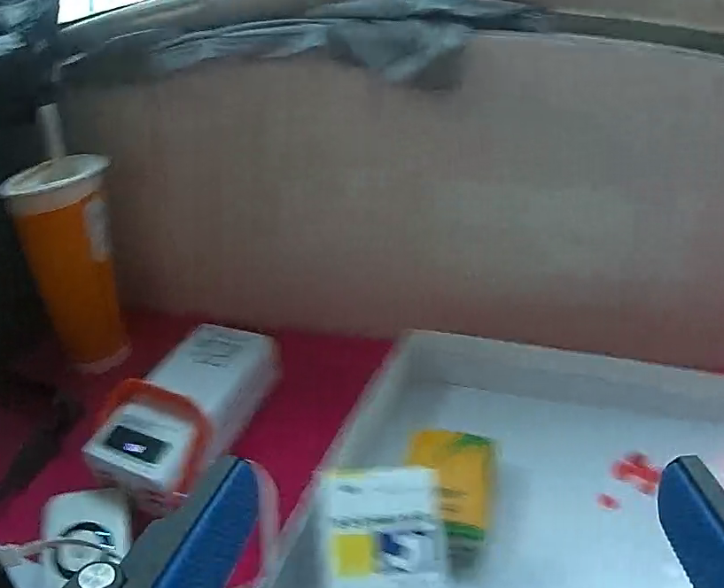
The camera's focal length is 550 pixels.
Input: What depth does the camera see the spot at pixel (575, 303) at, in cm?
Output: About 39.3 cm.
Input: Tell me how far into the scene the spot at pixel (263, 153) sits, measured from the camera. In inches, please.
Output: Looks like 15.8 in.
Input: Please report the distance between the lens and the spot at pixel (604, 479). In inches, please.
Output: The spot at pixel (604, 479) sits about 11.7 in away.
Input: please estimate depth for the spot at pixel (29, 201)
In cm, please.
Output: 33.8 cm, roughly.
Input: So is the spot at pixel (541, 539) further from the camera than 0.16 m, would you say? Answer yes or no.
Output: yes
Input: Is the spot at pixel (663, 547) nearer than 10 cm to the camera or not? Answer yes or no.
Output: no
